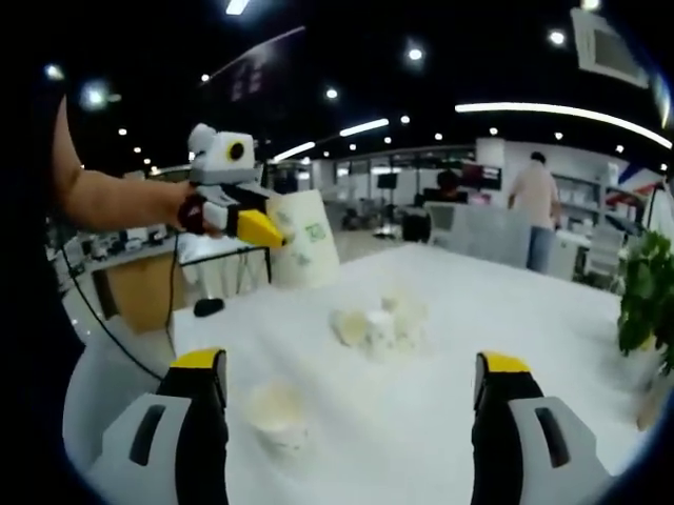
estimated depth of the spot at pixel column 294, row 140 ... 5342 millimetres
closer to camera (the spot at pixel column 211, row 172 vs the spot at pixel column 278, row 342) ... the spot at pixel column 211, row 172
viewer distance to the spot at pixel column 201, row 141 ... 188 millimetres
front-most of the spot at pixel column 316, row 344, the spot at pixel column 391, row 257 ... the spot at pixel column 316, row 344
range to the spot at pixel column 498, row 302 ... 551 millimetres
